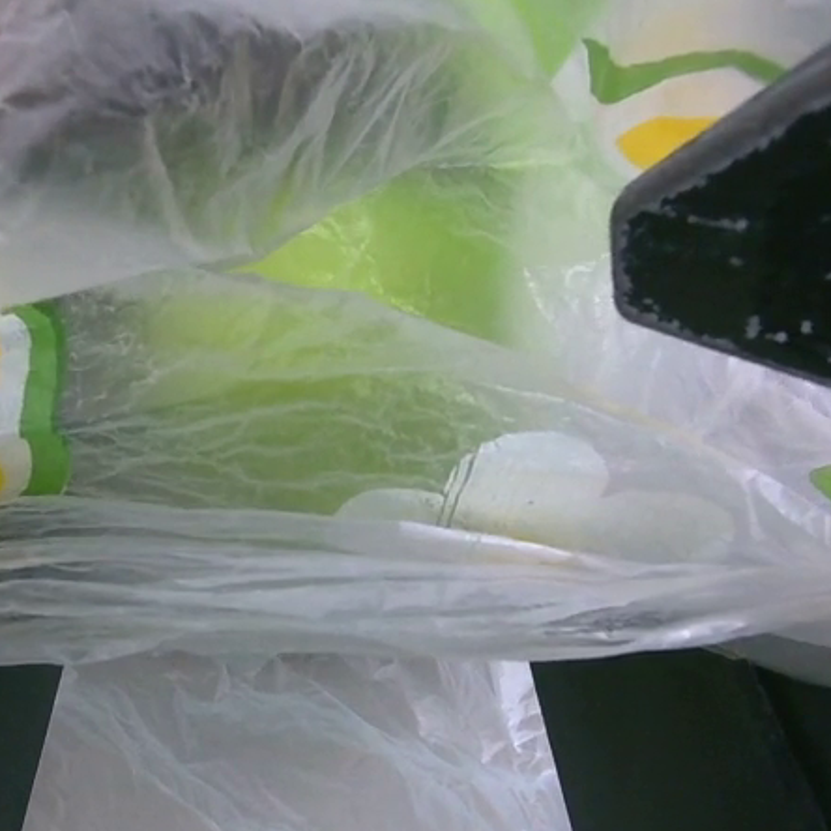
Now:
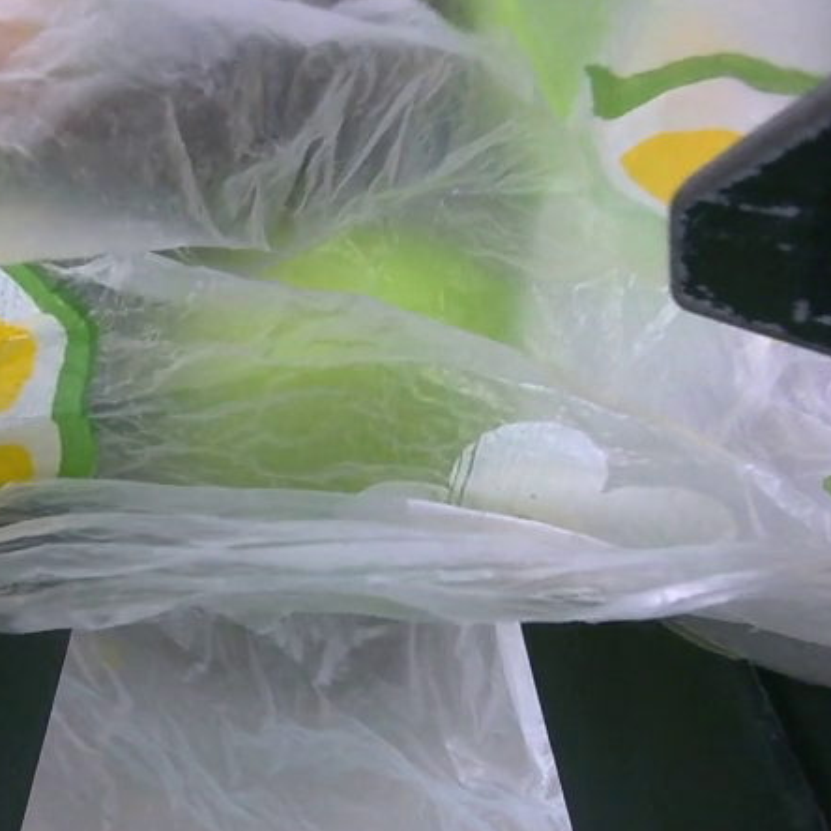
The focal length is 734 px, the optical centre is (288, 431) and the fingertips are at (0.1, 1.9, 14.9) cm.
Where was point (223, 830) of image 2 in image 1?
[186, 798]
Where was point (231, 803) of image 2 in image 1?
[189, 774]
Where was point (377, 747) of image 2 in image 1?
[342, 717]
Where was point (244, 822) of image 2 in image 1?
[205, 793]
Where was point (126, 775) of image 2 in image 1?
[81, 746]
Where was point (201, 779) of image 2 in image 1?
[157, 749]
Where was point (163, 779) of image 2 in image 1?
[121, 749]
